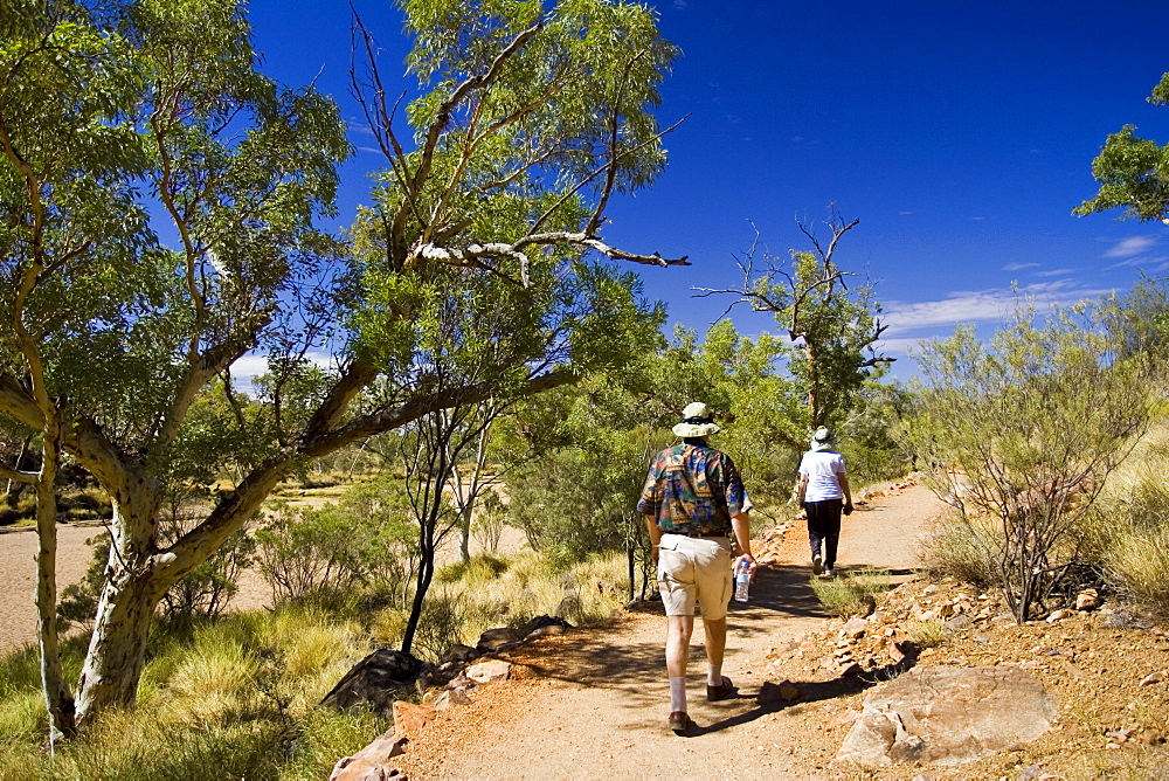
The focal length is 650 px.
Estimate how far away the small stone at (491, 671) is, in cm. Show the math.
Edge pixels: (465, 673), (511, 669)
Real span ≈ 38.5 cm
Apparent span = sqrt((511 - 465)^2 + (673 - 669)^2) = 46 px
Depth = focal length * real span / apparent span = 650 * 38.5 / 46 = 544.0 cm
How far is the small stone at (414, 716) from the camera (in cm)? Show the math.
Edge pixels: (392, 715), (436, 715)
Real span ≈ 30.5 cm
Apparent span = 436 - 392 = 44 px
Depth = focal length * real span / apparent span = 650 * 30.5 / 44 = 450.6 cm
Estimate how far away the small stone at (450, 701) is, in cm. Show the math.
Edge pixels: (433, 703), (468, 694)
Real span ≈ 26.6 cm
Apparent span = sqrt((468 - 433)^2 + (703 - 694)^2) = 36 px
Depth = focal length * real span / apparent span = 650 * 26.6 / 36 = 480.3 cm
